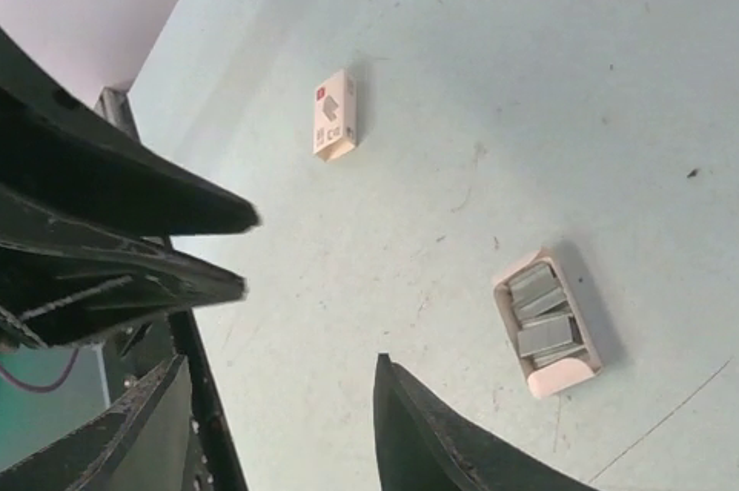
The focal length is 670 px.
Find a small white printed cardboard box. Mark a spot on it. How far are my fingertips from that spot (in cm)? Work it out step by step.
Where the fingertips would meet: at (279, 374), depth ≈ 14.9 cm
Small white printed cardboard box: at (332, 98), depth ≈ 45.2 cm
Ahead = object depth − fingertip depth = 45.2 − 14.9 = 30.3 cm
Right of the fingertips ≈ 3.3 cm
Down from the fingertips ≈ -15.4 cm
Distance = √(ahead² + right² + down²) = √(30.3² + 3.3² + (-15.4)²) = 34.1 cm
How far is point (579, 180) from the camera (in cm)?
31.3
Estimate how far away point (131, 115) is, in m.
0.79
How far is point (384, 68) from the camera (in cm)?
44.2
